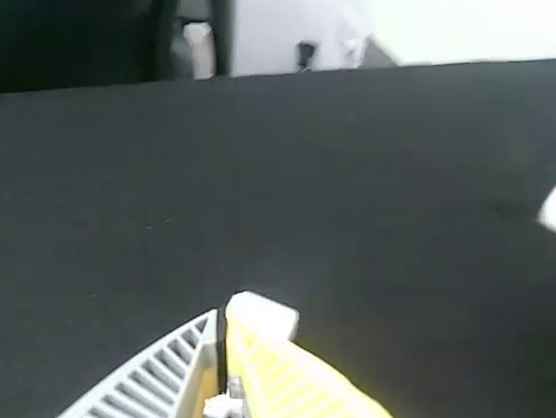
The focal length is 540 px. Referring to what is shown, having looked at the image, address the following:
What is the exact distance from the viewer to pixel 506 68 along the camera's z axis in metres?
0.531

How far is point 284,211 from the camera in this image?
0.340 m

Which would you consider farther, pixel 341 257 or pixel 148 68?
pixel 148 68

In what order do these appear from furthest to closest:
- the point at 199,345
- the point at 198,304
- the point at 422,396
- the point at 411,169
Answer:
the point at 411,169 → the point at 198,304 → the point at 422,396 → the point at 199,345

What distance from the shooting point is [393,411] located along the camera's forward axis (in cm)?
24.2

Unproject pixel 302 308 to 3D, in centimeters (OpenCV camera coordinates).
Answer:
(1.3, 5.2, 28.1)

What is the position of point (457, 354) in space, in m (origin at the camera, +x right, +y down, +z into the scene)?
(0.089, 0.073, 0.271)

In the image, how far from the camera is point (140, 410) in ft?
0.296

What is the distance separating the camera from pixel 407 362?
0.263m

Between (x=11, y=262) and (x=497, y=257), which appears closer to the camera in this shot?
(x=11, y=262)

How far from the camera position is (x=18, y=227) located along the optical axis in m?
0.303

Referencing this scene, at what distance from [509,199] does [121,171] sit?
0.861 ft

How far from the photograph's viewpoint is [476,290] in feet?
1.008

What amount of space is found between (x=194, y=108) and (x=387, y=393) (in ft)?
0.870

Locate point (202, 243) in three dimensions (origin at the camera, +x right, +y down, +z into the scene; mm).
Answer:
(-44, 20, 310)

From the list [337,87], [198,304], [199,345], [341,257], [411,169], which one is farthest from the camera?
[337,87]

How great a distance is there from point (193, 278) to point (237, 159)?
116 millimetres

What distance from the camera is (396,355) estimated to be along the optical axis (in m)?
0.266

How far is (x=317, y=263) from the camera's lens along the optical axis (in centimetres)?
30.8

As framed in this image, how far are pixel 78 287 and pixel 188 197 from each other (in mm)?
94

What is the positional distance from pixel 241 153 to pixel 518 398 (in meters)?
0.228

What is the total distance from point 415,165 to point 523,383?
0.177 metres

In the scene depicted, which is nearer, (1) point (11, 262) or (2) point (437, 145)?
(1) point (11, 262)
